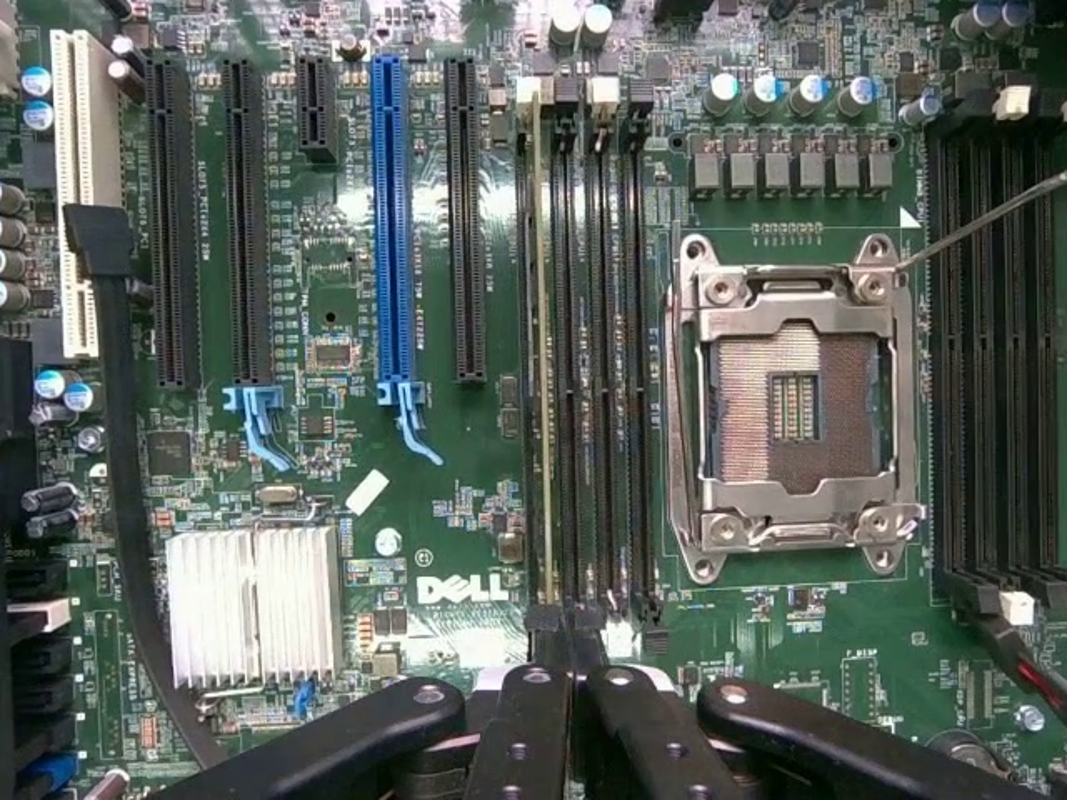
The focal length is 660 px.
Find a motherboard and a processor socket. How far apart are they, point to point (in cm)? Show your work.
Motherboard: at (502, 307), depth ≈ 19.1 cm
Processor socket: at (791, 367), depth ≈ 19.3 cm
Gap in the image plane ≈ 8.7 cm
Depth gap = 19.3 − 19.1 = 0.2 cm
Distance = √(gap in the image plane² + depth gap²) = √(8.7² + 0.2²) = 8.7 cm
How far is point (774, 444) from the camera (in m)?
0.193
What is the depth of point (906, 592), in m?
0.199
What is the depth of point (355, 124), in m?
0.188
